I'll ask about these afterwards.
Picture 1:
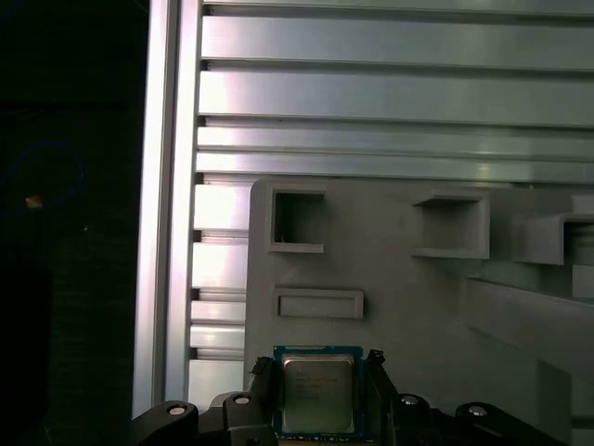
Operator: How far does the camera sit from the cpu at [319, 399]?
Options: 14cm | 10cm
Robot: 14cm
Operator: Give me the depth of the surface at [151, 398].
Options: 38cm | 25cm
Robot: 25cm
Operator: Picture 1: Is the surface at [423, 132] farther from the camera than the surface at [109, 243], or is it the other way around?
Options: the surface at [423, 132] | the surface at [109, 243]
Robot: the surface at [109, 243]
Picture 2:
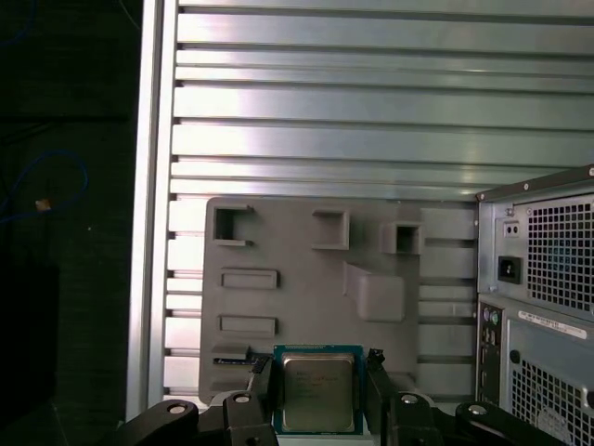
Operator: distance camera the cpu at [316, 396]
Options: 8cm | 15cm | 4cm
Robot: 15cm
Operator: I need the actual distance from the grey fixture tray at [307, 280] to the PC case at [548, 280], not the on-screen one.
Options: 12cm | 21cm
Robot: 21cm
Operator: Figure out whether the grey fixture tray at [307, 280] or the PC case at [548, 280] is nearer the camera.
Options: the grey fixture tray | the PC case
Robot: the PC case
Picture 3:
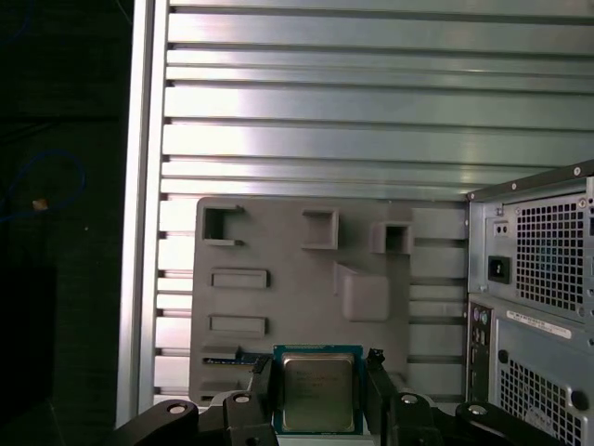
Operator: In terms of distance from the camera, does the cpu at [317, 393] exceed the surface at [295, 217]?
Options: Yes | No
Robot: No
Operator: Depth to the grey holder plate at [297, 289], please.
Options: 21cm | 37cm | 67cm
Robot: 37cm
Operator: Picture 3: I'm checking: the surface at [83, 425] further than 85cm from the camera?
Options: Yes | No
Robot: Yes
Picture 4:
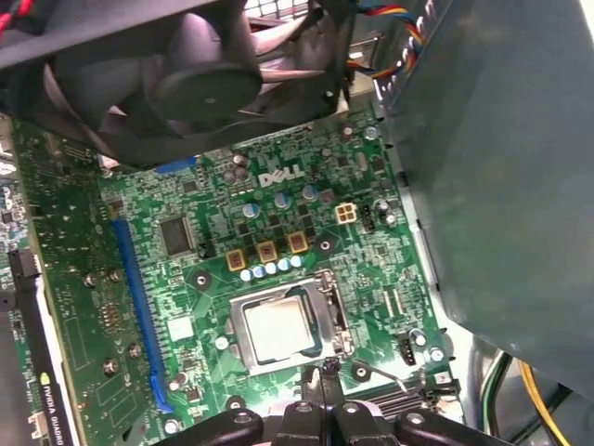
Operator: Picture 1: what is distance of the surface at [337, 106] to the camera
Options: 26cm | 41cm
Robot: 26cm
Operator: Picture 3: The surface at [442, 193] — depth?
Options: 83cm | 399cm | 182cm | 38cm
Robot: 38cm
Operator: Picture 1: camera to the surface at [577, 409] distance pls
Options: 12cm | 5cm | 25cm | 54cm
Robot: 25cm
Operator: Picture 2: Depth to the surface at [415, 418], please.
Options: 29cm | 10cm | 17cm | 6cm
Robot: 10cm
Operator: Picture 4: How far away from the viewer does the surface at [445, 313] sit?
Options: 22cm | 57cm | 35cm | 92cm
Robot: 22cm
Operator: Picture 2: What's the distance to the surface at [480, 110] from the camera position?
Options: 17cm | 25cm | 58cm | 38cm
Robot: 38cm
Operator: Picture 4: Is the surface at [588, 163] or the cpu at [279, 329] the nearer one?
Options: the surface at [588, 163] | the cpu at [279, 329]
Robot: the surface at [588, 163]
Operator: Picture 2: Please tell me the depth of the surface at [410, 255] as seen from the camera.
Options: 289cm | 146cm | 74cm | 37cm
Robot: 37cm
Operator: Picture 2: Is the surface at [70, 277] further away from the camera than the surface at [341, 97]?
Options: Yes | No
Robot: Yes
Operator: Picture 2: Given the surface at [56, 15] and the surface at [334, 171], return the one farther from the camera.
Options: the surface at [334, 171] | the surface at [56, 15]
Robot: the surface at [56, 15]
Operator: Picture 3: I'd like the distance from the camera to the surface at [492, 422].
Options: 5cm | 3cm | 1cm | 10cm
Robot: 10cm
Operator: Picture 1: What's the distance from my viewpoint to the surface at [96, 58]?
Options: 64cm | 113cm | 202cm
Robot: 113cm
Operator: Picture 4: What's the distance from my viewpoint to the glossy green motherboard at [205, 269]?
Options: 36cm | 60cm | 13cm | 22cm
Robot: 22cm
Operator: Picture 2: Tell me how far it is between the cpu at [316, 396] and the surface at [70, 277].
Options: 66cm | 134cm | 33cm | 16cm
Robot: 134cm
